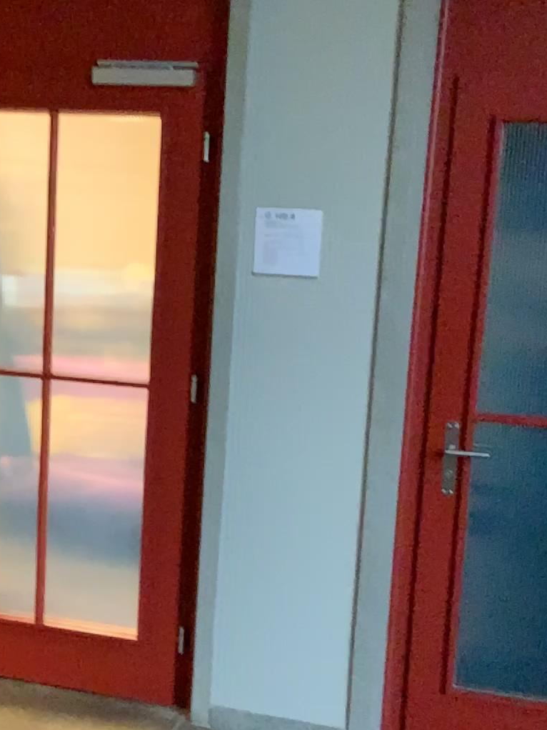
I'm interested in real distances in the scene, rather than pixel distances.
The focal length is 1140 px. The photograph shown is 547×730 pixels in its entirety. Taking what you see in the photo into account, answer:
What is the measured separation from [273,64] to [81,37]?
27.0 inches

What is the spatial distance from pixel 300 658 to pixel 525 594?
0.74 metres

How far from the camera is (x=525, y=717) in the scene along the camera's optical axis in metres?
3.52

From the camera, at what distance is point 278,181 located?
11.6ft

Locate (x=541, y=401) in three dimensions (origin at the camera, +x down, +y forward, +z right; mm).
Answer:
(112, 3471, 810)

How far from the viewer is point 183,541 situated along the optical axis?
3.79m

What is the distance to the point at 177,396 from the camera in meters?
3.74

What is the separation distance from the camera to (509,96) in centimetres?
337

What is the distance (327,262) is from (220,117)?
0.57m

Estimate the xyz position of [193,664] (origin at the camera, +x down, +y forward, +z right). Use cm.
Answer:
(99, 375, -27)

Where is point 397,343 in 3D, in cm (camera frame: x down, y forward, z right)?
(-7, 352, 38)

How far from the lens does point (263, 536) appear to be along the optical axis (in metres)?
3.63

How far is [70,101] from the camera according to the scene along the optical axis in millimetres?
3728

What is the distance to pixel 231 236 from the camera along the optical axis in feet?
11.8

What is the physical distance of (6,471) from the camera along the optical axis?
15.0 ft
